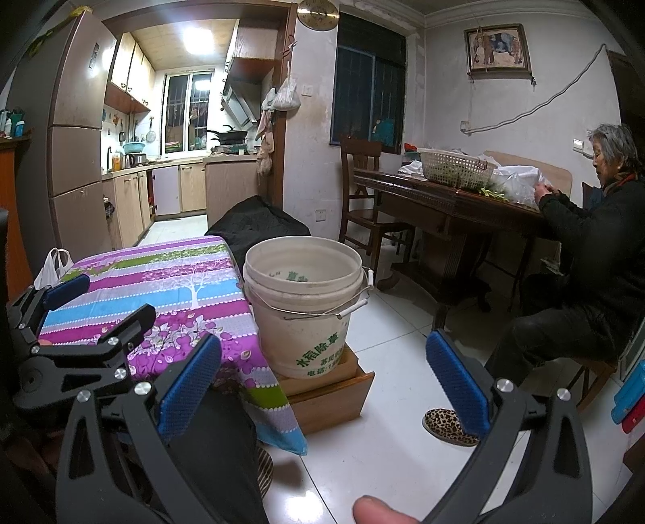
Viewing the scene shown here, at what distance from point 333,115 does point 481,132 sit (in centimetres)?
121.2

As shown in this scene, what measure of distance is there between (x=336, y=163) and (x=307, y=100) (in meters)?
0.564

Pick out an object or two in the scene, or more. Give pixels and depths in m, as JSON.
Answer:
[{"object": "tiled floor", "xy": [383, 443], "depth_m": 0.637}, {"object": "chair", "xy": [363, 194], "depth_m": 1.823}, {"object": "range hood", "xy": [242, 105], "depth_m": 2.130}, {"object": "wooden dining table", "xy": [444, 194], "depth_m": 0.660}]

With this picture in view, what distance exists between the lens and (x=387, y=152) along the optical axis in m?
2.134

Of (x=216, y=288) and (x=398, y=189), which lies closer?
(x=216, y=288)

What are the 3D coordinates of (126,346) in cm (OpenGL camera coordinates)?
(-11.4, -4.6, -10.2)

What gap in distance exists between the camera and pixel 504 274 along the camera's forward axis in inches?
58.50

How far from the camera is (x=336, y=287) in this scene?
429mm

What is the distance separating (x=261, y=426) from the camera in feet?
1.224

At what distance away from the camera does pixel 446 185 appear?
28.49 inches

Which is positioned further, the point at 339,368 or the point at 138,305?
the point at 339,368

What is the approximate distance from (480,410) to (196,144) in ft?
13.983

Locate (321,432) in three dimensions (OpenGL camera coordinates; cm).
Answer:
(-1.2, -55.1, -68.0)

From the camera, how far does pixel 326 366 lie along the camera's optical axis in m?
0.533

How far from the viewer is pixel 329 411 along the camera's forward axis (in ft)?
2.066

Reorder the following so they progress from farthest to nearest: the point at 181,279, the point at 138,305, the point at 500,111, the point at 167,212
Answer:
the point at 167,212, the point at 500,111, the point at 181,279, the point at 138,305

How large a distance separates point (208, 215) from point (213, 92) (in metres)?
2.647

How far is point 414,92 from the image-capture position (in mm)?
1880
